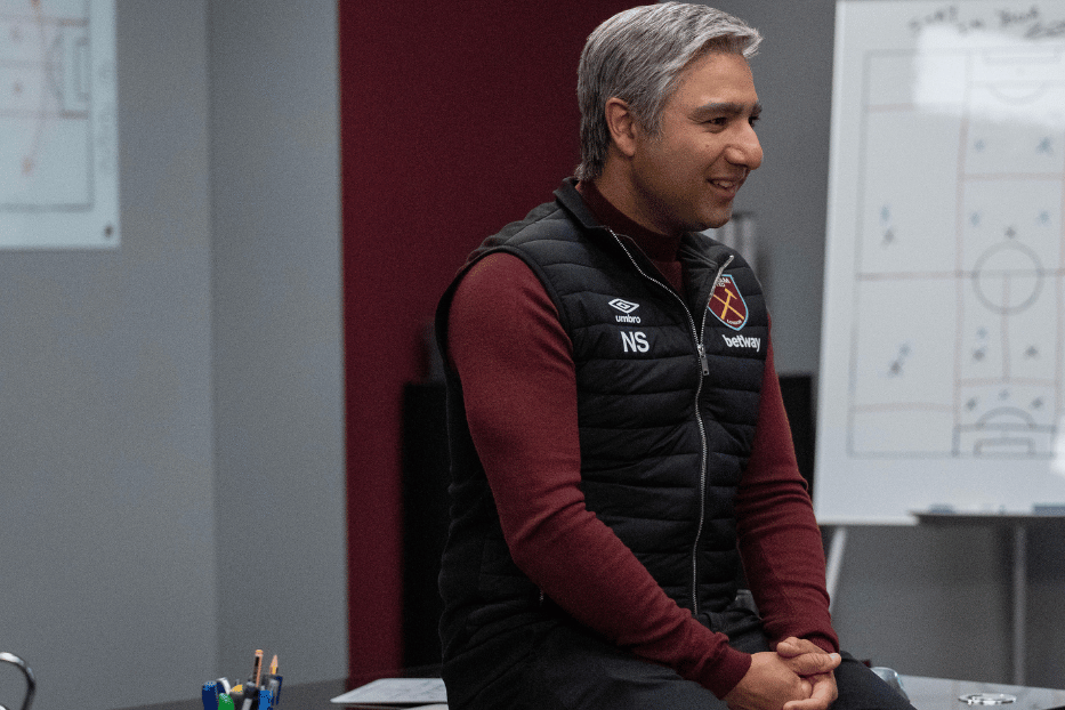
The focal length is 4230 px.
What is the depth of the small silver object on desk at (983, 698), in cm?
595.0
